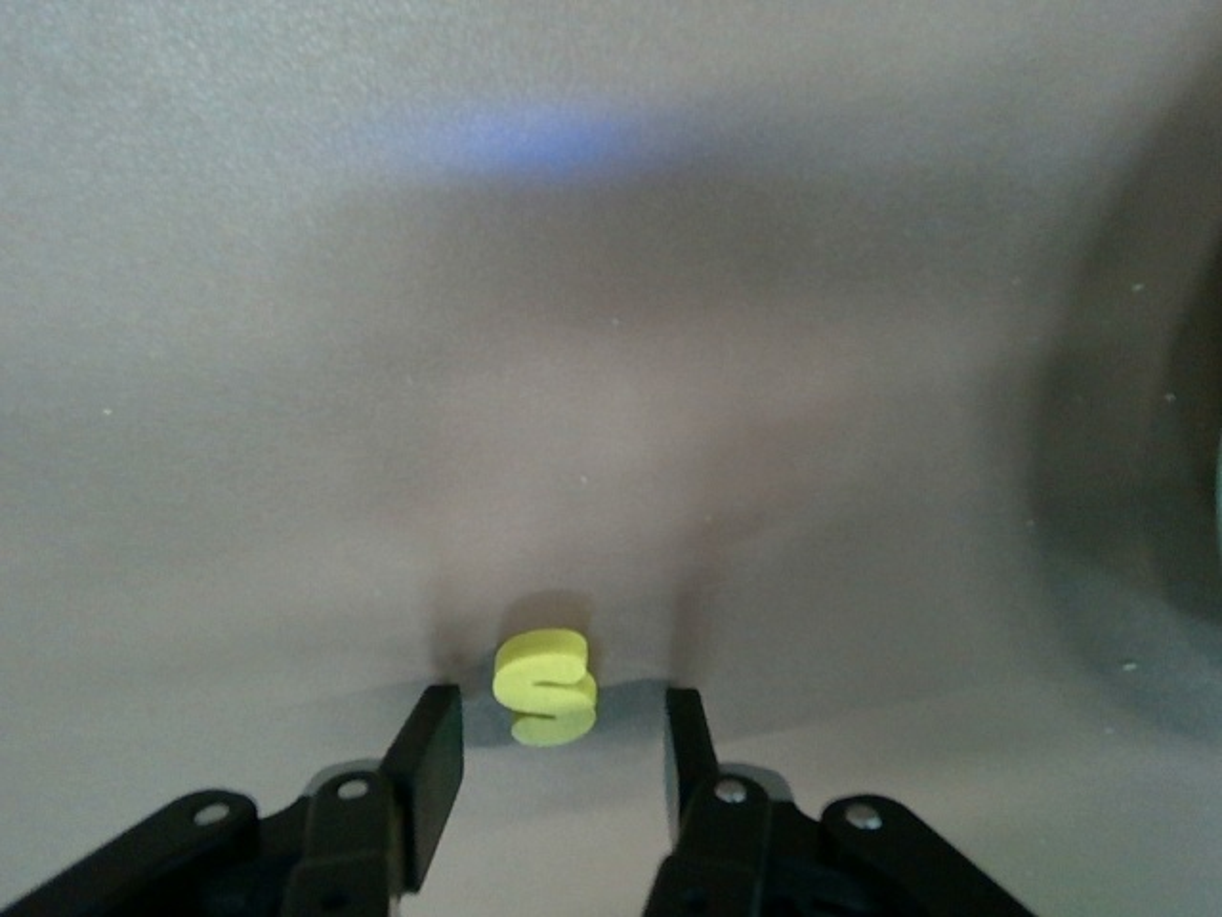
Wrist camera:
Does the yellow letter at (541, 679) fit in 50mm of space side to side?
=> Yep
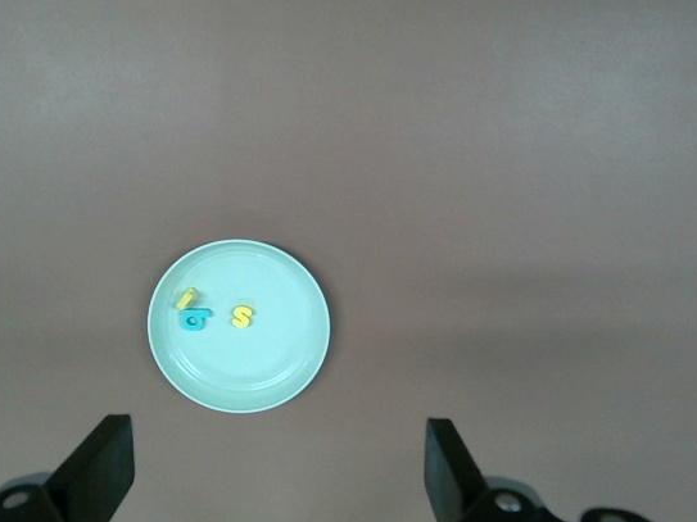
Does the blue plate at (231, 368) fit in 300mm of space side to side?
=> Yep
